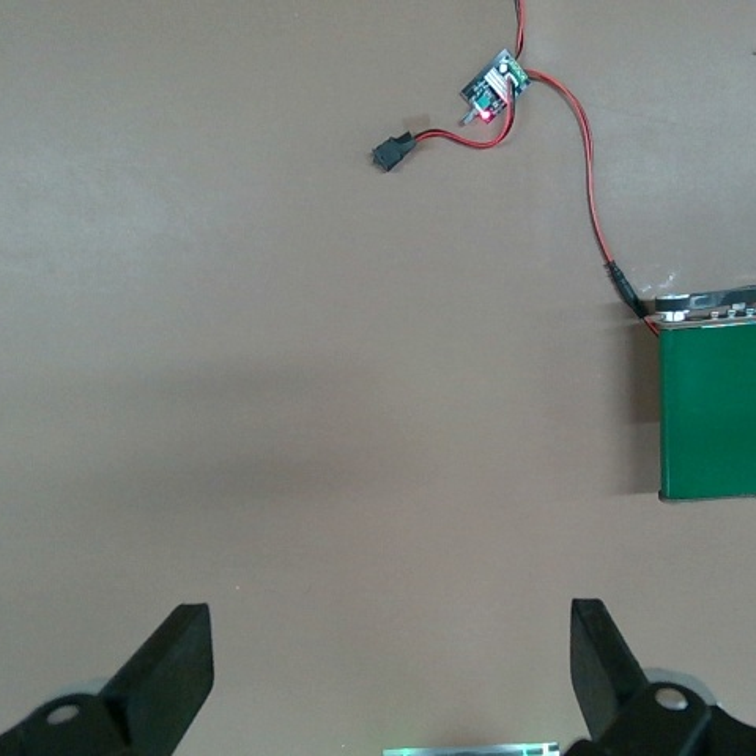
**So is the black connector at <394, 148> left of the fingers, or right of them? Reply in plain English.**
In the photo, the black connector at <394, 148> is found to the left of the gripper.

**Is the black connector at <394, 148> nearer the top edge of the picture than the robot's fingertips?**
Yes.

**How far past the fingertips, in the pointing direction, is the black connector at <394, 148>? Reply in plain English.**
Looking down the gripper's axis, the fingertips are behind the black connector at <394, 148> by 38.3 centimetres.

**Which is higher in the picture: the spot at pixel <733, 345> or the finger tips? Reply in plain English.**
The spot at pixel <733, 345> is higher in the picture.

